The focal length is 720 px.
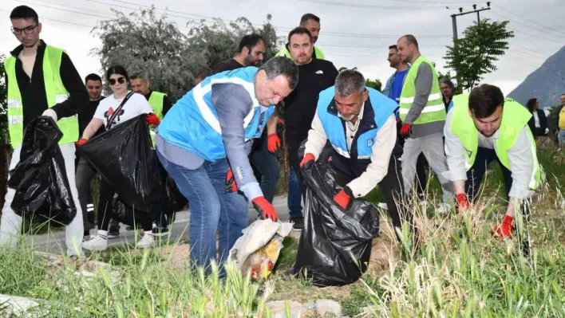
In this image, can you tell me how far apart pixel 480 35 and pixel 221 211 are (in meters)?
24.4

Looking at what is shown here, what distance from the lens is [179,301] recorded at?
9.30ft

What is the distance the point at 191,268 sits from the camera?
4.25m

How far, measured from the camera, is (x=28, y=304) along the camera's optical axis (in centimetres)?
349

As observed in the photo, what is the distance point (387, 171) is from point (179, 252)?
6.98ft

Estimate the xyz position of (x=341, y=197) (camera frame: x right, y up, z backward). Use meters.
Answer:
(0.39, -0.25, -4.69)

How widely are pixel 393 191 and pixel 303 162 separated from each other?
0.71 metres

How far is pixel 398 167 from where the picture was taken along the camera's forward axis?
17.0ft

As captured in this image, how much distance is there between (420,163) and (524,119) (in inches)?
154

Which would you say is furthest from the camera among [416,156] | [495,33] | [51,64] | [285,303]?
[495,33]

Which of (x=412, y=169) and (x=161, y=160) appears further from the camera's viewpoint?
(x=412, y=169)

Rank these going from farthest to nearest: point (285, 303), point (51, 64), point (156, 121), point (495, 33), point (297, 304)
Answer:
point (495, 33)
point (156, 121)
point (51, 64)
point (297, 304)
point (285, 303)

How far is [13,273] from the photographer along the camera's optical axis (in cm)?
408

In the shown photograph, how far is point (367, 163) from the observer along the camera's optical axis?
4977mm

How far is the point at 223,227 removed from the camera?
15.5 feet

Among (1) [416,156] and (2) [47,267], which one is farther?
(1) [416,156]

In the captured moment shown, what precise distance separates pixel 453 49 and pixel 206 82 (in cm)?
2443

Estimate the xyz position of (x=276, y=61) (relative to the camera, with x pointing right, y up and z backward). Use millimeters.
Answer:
(-33, 534, -3969)

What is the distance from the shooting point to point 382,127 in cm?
477

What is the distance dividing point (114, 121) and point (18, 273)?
2604 millimetres

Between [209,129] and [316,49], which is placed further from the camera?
[316,49]

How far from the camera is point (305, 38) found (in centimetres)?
632

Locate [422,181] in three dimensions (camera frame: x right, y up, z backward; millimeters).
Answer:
(1604, -256, -8281)
